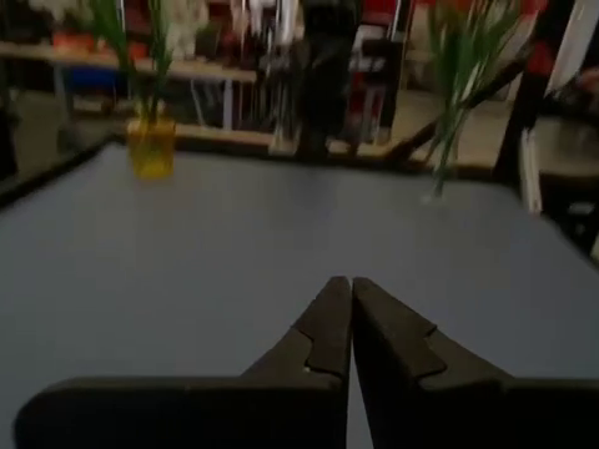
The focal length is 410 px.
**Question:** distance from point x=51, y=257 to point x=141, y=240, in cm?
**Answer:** 8.4 centimeters

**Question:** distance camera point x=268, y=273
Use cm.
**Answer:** 40.5 centimeters

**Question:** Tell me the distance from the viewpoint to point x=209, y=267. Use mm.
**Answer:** 407 millimeters

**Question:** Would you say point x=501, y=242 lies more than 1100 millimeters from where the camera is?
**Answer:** no

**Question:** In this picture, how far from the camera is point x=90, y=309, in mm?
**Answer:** 336 millimeters

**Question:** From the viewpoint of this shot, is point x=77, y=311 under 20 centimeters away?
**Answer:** no

